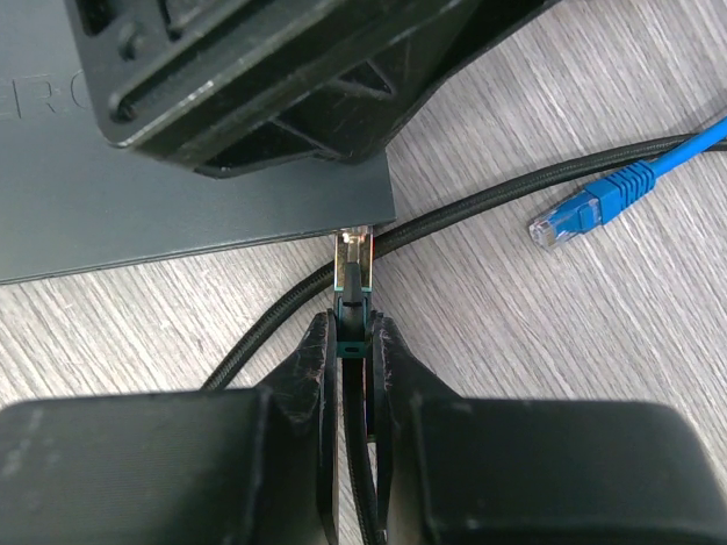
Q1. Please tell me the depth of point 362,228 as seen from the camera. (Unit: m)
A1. 0.140 meters.

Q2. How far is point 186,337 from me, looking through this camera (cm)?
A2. 15.5 centimeters.

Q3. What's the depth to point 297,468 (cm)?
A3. 5.2 centimeters.

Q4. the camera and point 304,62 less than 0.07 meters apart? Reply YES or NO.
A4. YES.

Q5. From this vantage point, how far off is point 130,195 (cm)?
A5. 12.9 centimeters.

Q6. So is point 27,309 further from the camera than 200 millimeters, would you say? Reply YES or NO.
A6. NO.

